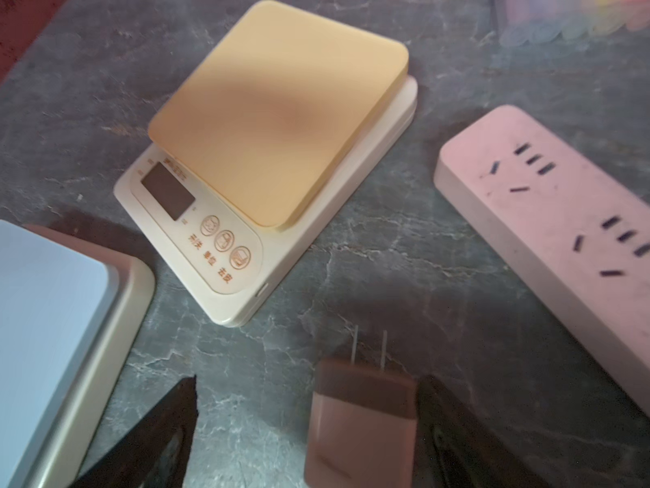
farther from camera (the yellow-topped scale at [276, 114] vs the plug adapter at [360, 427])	The yellow-topped scale
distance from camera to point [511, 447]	12 cm
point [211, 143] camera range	16 cm
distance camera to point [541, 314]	14 cm
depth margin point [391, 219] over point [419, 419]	6 cm
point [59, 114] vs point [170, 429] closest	Point [170, 429]
